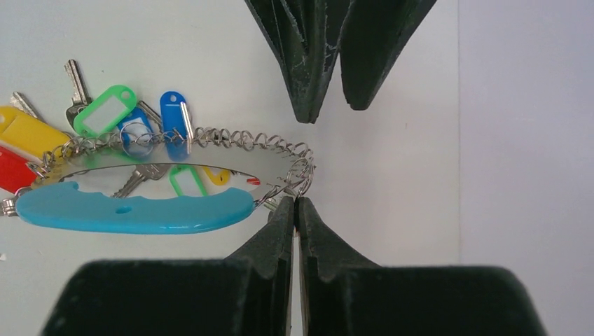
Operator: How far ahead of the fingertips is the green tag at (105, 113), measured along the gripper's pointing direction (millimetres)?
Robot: 95
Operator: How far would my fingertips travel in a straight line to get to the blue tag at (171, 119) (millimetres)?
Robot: 163
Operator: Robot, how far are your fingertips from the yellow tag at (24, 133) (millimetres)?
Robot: 193
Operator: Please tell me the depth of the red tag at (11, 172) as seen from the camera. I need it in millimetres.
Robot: 195
